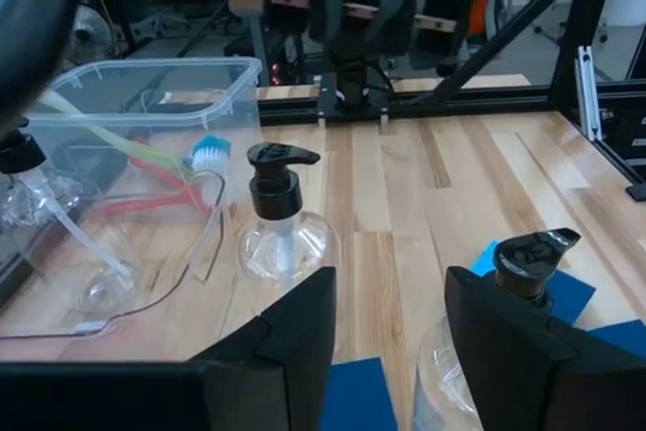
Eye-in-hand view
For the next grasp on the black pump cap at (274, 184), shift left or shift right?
left
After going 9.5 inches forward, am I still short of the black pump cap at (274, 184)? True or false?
false
